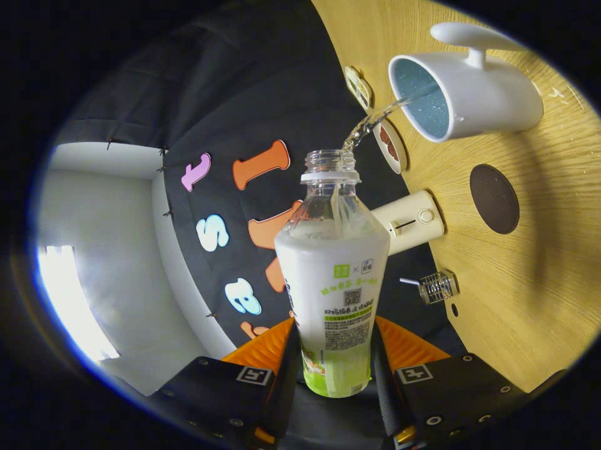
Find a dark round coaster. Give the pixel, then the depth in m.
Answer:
[494, 199], 0.154 m

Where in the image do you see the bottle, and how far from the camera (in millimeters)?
[333,275], 81 millimeters

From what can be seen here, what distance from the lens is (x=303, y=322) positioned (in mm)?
97

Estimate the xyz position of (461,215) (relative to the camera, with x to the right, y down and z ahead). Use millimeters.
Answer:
(265, -21, 265)

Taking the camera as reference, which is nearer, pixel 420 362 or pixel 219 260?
pixel 420 362

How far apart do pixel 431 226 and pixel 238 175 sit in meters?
0.789

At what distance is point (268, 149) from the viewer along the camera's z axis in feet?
2.584

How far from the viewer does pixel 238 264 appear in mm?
930

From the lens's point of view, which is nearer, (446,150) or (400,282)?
(446,150)

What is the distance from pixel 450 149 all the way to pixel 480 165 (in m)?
0.072

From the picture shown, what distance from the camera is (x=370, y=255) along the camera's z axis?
8.1cm

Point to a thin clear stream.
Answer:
(374, 119)

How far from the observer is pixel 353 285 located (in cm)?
8.3

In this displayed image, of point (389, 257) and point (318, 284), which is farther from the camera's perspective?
point (389, 257)

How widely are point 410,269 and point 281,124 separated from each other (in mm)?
819

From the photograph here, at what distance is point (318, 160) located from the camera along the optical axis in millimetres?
94

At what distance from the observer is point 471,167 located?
183 mm

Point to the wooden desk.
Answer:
(556, 250)

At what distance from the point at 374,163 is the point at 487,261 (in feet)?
1.712

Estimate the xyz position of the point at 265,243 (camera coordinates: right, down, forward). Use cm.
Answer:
(-14.5, 8.4, 82.4)

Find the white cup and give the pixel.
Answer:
[468,94]

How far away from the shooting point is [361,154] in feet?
2.117
